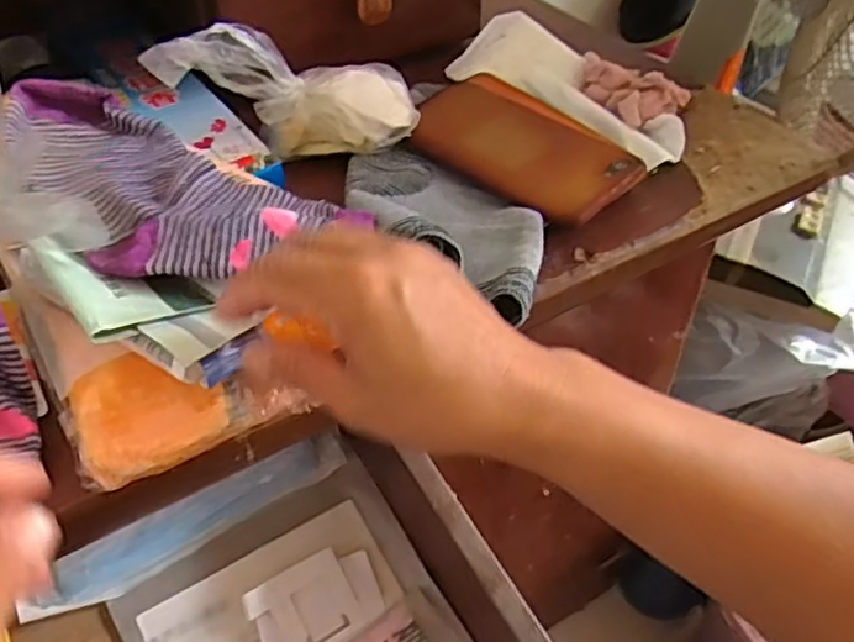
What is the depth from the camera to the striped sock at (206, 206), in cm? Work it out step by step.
Edges: (16, 81), (320, 226)
Actual size parallel to the image plane: about 18.1 cm
Size in pixels = sqrt((320 - 16)^2 + (226 - 81)^2) = 337 px
Focal length: about 740 px
Depth = focal length * actual size / size in pixels = 740 * 18.1 / 337 = 39.7 cm
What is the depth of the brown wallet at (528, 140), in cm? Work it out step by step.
Edges: (429, 98), (616, 199)
Actual size parallel to the image plane: about 13.5 cm
Size in pixels = sqrt((616 - 429)^2 + (199 - 98)^2) = 213 px
Depth = focal length * actual size / size in pixels = 740 * 13.5 / 213 = 46.9 cm
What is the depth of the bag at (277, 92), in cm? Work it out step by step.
Edges: (138, 56), (411, 132)
Actual size parallel to the image plane: about 18.5 cm
Size in pixels = sqrt((411 - 138)^2 + (132 - 56)^2) = 283 px
Depth = focal length * actual size / size in pixels = 740 * 18.5 / 283 = 48.4 cm
